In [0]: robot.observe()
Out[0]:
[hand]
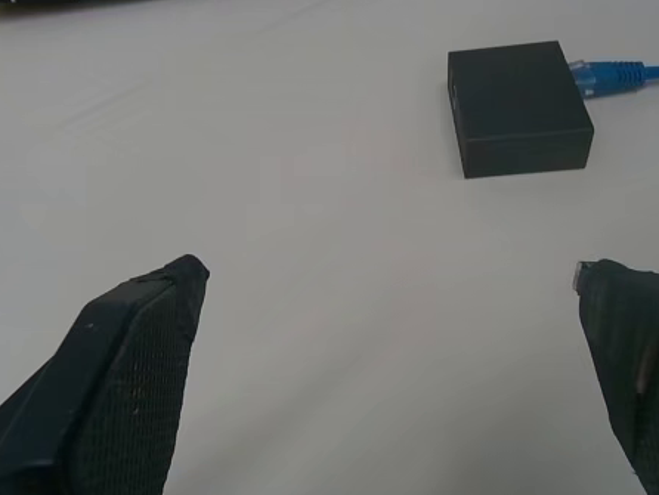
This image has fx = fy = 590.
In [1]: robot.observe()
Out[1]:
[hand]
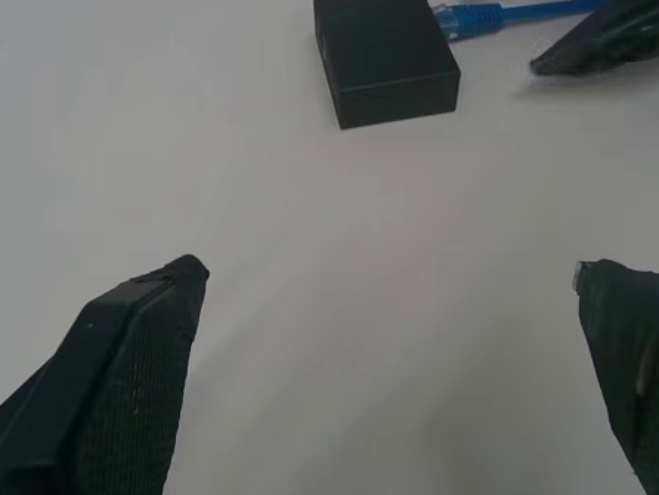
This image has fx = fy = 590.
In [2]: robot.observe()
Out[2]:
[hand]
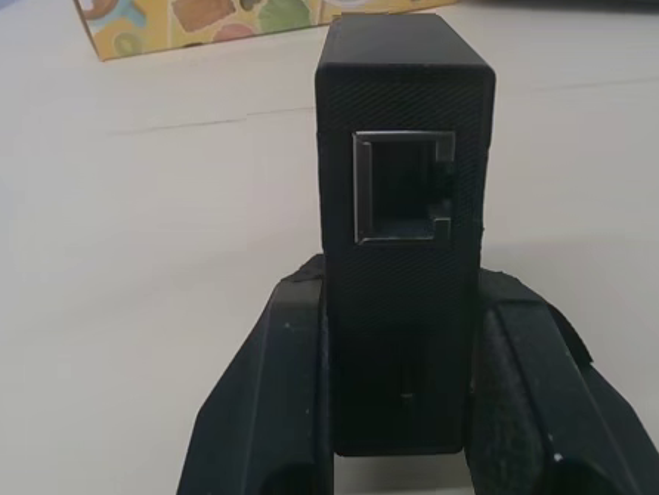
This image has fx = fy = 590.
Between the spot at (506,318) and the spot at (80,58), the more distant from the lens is the spot at (80,58).
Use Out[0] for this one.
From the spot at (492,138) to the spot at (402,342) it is 8 cm.
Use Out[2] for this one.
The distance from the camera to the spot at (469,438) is 8 cm.
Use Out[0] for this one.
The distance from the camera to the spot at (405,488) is 14 cm.
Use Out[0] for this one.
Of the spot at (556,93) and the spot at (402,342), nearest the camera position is the spot at (402,342).
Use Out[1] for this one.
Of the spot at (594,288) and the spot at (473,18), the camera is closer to the spot at (594,288).
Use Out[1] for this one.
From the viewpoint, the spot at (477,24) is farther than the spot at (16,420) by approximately 16 cm.
